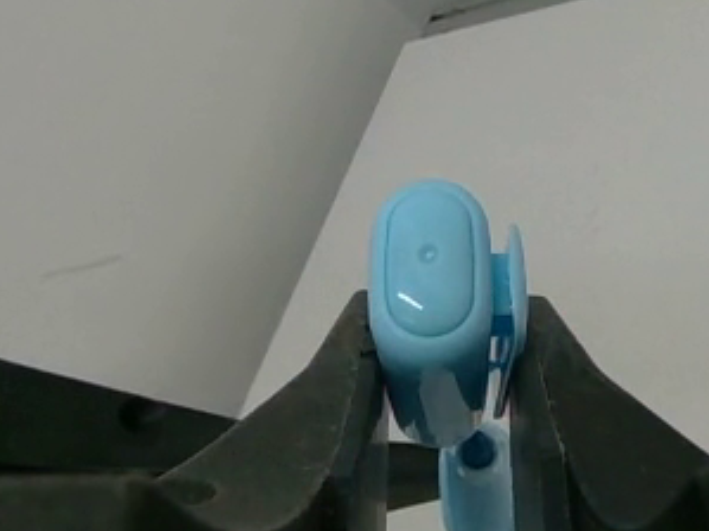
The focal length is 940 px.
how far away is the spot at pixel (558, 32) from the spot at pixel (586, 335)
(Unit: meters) They're about 0.310 m apart.
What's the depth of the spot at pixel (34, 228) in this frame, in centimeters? About 88.0 cm from the camera.
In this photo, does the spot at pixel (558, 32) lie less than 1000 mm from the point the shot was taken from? Yes
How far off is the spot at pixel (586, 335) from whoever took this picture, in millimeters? It's about 609 mm away.
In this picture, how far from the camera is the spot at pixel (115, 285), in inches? I'd estimate 36.4 in.
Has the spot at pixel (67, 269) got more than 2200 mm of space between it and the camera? No
